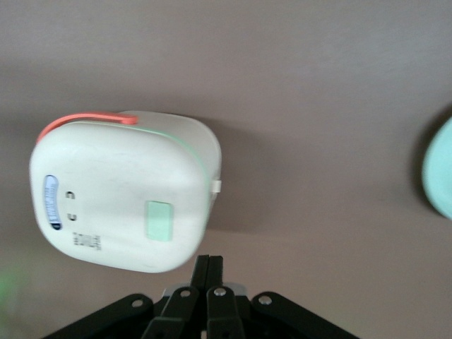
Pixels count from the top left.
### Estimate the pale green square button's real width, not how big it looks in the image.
2.7 centimeters

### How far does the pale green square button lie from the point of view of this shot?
27.2 centimeters

